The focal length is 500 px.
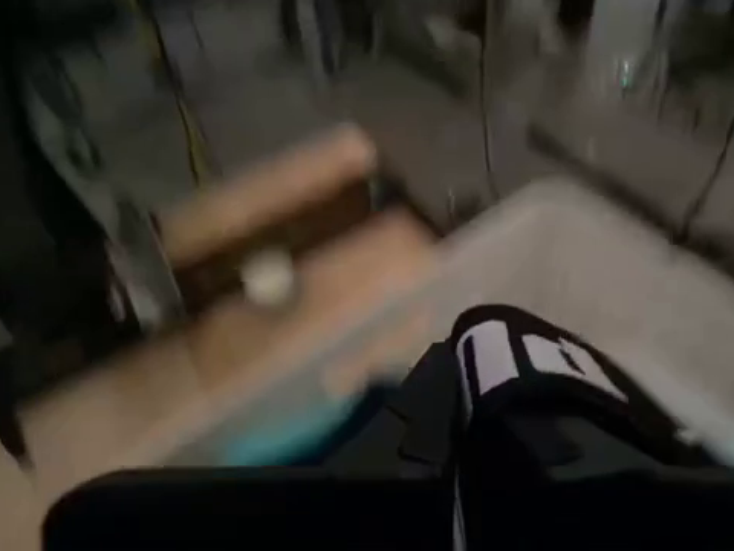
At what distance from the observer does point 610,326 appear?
0.335m

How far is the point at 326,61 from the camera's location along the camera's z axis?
2430 millimetres

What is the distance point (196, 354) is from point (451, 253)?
0.366 m

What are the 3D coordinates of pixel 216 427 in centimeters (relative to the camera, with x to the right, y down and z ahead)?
(-7.7, 7.9, 26.2)

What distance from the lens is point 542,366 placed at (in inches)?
3.31

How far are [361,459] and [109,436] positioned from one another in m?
0.538

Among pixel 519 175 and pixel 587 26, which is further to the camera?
pixel 587 26

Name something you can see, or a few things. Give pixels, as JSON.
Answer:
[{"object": "white band", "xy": [493, 355]}]

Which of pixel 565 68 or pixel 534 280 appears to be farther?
pixel 565 68

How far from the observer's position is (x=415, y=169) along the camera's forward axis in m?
1.839

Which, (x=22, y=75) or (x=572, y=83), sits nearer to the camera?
(x=22, y=75)

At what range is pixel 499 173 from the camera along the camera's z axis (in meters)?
1.735

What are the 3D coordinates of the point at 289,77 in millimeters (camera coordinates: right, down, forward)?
(-363, -944, 2407)

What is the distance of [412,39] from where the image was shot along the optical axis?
7.997 ft

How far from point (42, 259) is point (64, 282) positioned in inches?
1.09

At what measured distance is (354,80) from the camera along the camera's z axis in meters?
2.293

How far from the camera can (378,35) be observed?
2.409 meters

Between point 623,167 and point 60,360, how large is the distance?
1.704m
